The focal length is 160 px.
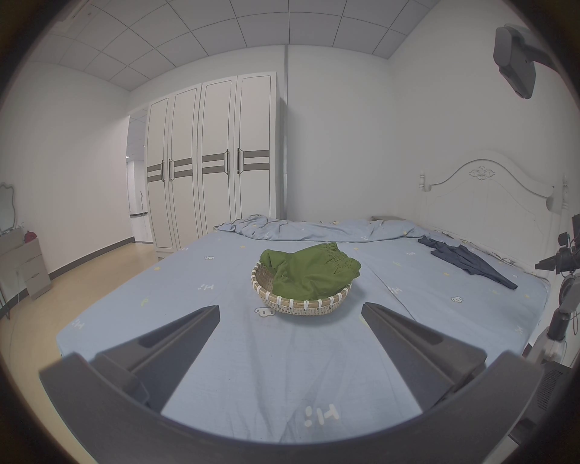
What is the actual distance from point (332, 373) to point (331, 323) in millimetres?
125

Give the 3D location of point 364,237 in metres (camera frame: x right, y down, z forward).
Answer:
(0.471, 0.032, 0.929)

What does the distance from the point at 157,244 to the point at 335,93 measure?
2959 mm

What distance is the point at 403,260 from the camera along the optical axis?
63.9cm

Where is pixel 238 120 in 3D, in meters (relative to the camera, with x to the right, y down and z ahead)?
(-0.481, -1.041, 1.231)

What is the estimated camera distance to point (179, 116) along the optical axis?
3.884ft

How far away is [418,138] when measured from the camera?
4.197 ft

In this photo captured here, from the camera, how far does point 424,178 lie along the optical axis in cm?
127.4

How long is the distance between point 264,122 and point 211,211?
100.0cm

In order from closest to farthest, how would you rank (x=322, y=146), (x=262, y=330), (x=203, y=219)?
(x=262, y=330), (x=203, y=219), (x=322, y=146)

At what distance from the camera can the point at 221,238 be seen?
3.169 ft

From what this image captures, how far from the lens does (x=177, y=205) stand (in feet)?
4.765

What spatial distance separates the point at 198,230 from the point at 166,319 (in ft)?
4.616

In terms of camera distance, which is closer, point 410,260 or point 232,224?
point 410,260

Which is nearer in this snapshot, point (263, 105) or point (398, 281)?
point (398, 281)

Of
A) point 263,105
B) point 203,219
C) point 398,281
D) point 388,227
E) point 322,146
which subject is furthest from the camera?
point 322,146

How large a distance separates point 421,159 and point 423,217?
0.647 m

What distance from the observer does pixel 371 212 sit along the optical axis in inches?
76.28

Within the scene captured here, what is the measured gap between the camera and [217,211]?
1463mm

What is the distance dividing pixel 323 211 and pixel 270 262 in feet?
5.362

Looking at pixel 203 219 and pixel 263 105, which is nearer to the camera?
pixel 263 105

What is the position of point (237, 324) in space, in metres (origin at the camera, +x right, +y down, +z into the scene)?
(-0.121, 0.213, 0.317)

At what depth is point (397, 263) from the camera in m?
0.616
